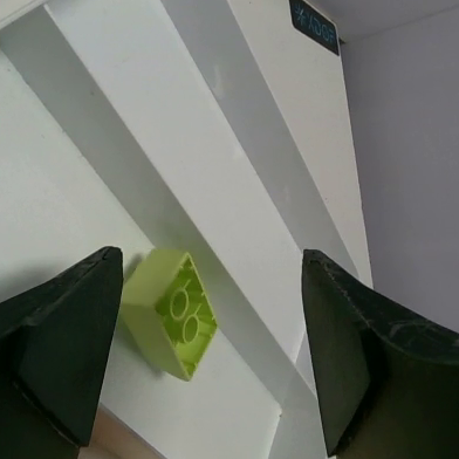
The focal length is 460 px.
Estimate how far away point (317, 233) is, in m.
0.32
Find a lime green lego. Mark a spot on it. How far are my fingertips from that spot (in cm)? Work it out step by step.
Where the fingertips would meet: pixel (209, 258), depth ≈ 14.9 cm
Lime green lego: pixel (166, 308), depth ≈ 17.4 cm
Forward = object depth - fingertip depth = 17.4 - 14.9 = 2.5 cm
Right of the fingertips ≈ -1.7 cm
Down from the fingertips ≈ 2.2 cm
Total distance = sqrt(forward^2 + right^2 + down^2) = sqrt(2.5^2 + (-1.7)^2 + 2.2^2) = 3.7 cm
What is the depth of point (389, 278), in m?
0.53
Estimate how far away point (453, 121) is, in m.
0.48
